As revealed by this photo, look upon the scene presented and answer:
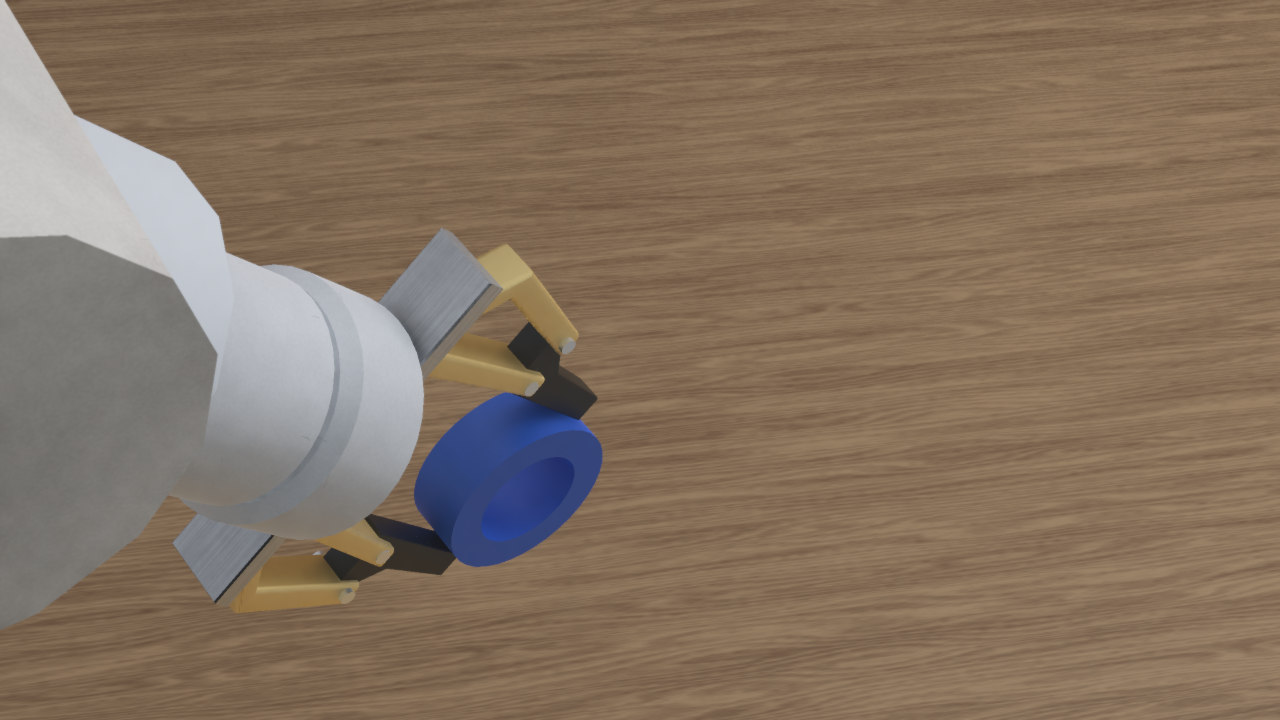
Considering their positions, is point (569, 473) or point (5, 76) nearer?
point (5, 76)

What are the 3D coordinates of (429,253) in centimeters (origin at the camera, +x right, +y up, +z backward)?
(-5.2, 2.6, -49.3)

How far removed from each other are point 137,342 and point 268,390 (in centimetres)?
9.7

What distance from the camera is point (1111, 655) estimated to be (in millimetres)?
1732

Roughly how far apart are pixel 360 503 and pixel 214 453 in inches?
2.03

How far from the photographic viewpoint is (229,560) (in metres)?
0.501

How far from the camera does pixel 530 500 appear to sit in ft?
1.918

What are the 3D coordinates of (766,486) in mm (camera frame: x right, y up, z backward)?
(114, -114, -1816)

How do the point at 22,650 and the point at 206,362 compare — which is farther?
the point at 22,650

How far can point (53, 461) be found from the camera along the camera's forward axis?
348 millimetres

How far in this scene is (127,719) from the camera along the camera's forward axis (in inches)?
64.10

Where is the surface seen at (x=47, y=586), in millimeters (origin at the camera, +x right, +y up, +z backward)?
(-110, -42, -373)

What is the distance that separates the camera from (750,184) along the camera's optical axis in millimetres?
2046

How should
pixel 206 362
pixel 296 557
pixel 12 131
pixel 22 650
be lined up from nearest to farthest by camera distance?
pixel 12 131
pixel 206 362
pixel 296 557
pixel 22 650

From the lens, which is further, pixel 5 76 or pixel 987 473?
pixel 987 473

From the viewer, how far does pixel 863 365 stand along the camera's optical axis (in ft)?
6.268

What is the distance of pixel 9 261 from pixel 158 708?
54.85 inches

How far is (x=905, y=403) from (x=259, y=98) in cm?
73.5

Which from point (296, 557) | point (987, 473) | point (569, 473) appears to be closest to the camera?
point (296, 557)

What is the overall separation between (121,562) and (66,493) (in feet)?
4.633

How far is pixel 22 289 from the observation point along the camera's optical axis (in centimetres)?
31.3

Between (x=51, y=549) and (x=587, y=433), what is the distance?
0.716 feet

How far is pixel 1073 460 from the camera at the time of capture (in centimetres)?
185.9
